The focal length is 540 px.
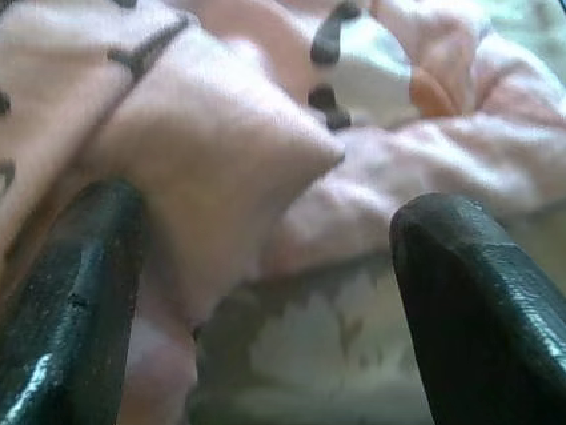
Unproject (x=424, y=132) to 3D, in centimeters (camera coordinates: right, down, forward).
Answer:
(5.1, -2.9, 20.2)

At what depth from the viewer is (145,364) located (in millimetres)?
114

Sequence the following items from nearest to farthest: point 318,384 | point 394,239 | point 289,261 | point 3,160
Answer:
point 3,160
point 394,239
point 289,261
point 318,384

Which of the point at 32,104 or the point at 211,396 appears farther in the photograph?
the point at 211,396

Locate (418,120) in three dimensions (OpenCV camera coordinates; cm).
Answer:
(5.1, -3.5, 20.7)

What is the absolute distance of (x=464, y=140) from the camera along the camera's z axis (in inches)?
7.95

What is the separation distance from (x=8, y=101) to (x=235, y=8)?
0.416 feet

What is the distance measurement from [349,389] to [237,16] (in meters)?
0.15

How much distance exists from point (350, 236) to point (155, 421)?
94mm

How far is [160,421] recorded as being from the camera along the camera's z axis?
0.12m

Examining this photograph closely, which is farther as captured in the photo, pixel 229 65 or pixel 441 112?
pixel 441 112

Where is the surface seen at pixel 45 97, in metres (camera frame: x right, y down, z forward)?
(-0.043, -0.021, 0.093)

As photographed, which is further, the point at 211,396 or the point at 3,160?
the point at 211,396

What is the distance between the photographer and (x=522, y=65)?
21.8cm

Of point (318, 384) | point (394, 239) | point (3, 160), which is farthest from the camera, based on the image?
point (318, 384)

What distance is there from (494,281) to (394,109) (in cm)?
14.5

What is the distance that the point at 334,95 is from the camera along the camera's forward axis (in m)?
0.20

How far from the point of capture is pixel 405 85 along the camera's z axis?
211 millimetres

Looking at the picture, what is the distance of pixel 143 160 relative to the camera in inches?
3.89

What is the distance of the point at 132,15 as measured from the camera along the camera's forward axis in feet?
0.34

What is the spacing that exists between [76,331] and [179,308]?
0.06 metres

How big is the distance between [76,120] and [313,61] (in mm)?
128

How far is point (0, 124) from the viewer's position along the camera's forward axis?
0.09m
